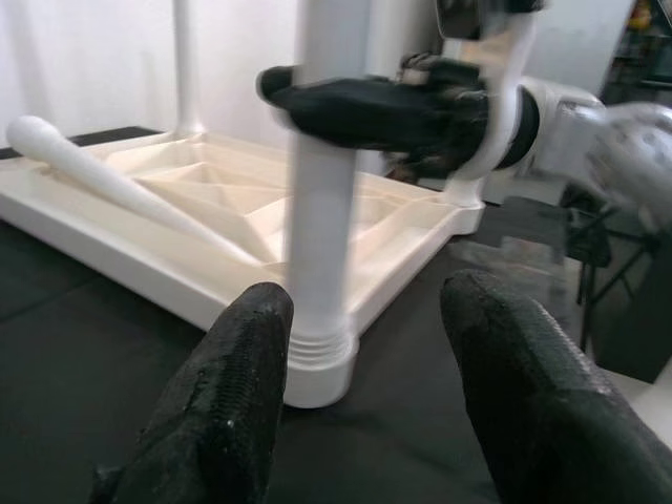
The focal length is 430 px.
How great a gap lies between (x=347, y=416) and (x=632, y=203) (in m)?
0.23

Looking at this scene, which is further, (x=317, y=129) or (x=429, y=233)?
(x=429, y=233)

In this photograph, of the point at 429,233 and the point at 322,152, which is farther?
the point at 429,233

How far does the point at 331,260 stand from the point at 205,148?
0.48 meters

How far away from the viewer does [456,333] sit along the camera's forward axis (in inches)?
3.49

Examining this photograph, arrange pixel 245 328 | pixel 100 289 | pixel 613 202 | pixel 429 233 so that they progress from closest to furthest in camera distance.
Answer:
pixel 245 328, pixel 613 202, pixel 100 289, pixel 429 233

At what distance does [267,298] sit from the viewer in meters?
0.09

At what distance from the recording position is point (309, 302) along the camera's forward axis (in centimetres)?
25.8

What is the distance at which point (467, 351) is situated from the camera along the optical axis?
0.08m

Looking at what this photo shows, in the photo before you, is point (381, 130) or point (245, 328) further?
point (381, 130)

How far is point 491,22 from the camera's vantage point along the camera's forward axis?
0.745 ft

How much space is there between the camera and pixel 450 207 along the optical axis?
0.53m

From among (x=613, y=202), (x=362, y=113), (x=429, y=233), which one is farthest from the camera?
(x=429, y=233)

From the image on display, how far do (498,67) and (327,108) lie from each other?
106mm

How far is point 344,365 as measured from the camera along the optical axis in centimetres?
27.4

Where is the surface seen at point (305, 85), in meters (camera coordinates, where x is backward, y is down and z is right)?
(-0.206, -0.078, -0.016)

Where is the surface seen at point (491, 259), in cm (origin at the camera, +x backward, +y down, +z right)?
(-50.3, 1.3, 18.0)

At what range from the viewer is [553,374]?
0.06 meters

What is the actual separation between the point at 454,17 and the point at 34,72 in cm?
73.4

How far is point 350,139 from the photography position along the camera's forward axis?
0.20m

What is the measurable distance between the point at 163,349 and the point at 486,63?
0.28 m

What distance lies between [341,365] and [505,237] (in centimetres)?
37.1

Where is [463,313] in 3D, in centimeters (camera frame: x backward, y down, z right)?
(-8.6, 1.3, 2.5)
